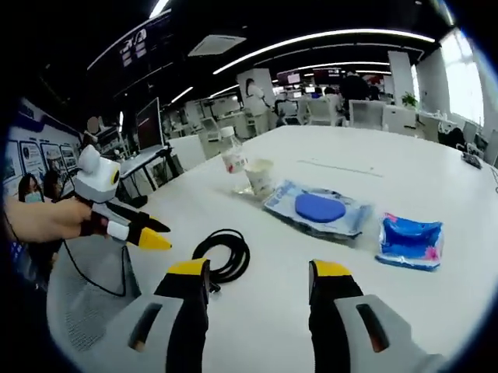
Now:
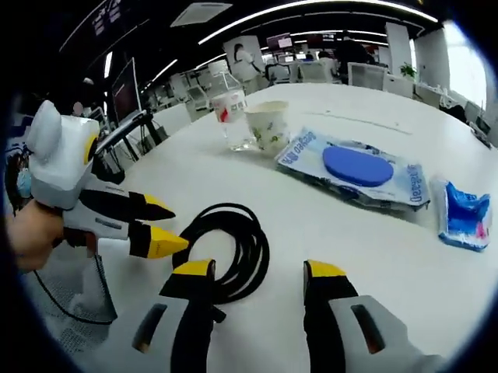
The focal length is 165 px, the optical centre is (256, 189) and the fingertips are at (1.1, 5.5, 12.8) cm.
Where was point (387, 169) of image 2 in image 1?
[339, 210]
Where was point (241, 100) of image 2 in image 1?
[243, 158]
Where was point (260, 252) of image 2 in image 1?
[243, 255]
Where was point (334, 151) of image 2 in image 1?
[304, 197]
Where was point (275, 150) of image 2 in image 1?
[263, 196]
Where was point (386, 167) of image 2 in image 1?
[340, 208]
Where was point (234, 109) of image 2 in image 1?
[238, 165]
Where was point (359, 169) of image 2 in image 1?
[317, 211]
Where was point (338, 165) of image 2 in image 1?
[303, 208]
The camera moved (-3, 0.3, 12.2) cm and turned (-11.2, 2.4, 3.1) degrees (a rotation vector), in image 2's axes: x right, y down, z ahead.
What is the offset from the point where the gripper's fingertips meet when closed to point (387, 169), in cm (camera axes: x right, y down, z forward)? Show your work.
Same point in image 1: (339, 210)
Lens distortion: too large to triangulate
Depth by eye ≈ 17.1 cm
Right of the camera ≈ 17.8 cm
Down from the camera ≈ -2.7 cm
Offset = (right, down, depth) - fingertips = (17.8, -2.7, 17.1) - (1.1, 5.5, 12.8) = (16.7, -8.2, 4.3) cm
Between the fingers? no
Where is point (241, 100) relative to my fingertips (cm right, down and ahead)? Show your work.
Same point in image 1: (243, 158)
Lens distortion: too large to triangulate
Depth by eye ≈ 25.5 cm
Right of the camera ≈ -2.6 cm
Down from the camera ≈ -15.5 cm
Offset = (right, down, depth) - fingertips = (-2.6, -15.5, 25.5) - (1.1, 5.5, 12.8) = (-3.7, -21.0, 12.7) cm
Between the fingers? no
